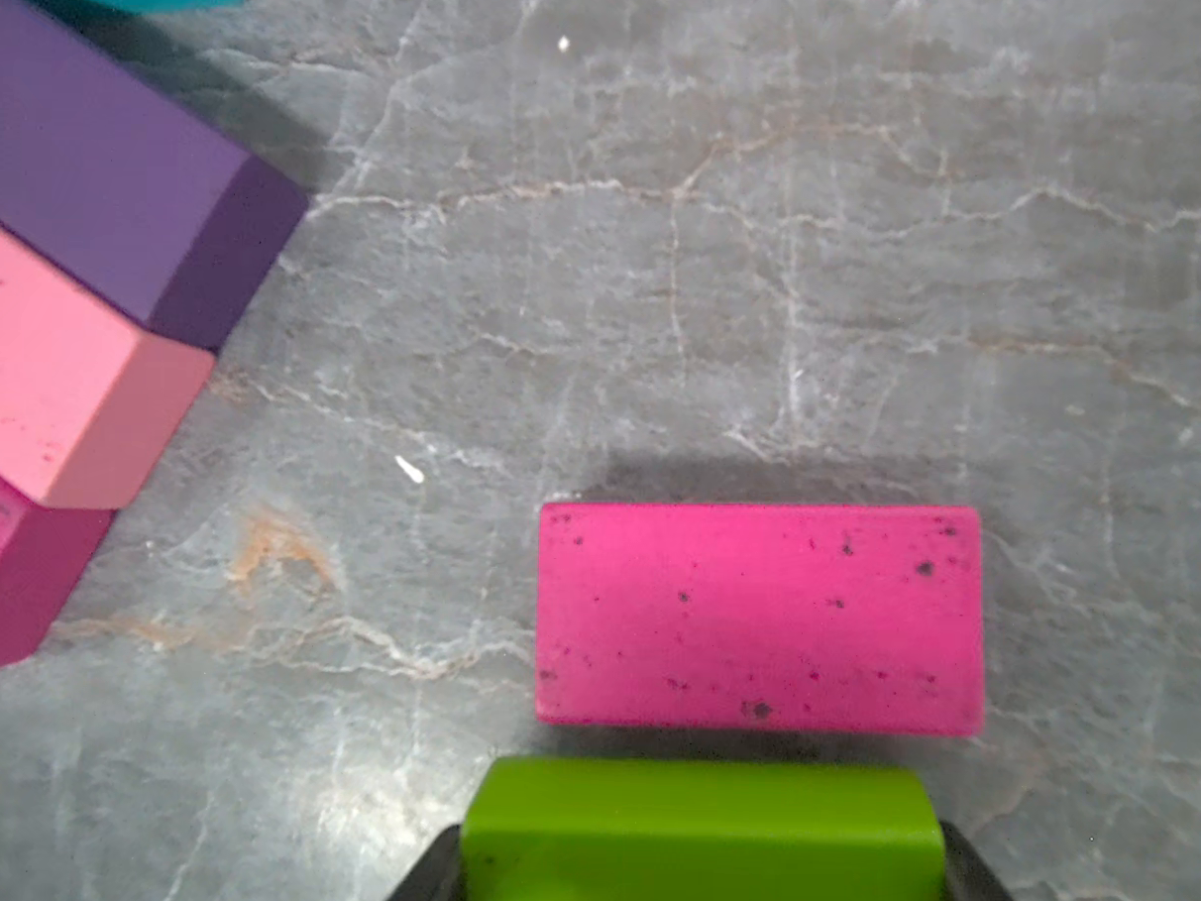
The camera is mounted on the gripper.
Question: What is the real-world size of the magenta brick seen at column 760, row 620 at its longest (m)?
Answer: 0.060

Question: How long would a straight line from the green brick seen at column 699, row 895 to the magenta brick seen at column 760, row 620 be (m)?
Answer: 0.033

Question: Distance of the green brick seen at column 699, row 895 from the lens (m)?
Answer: 0.084

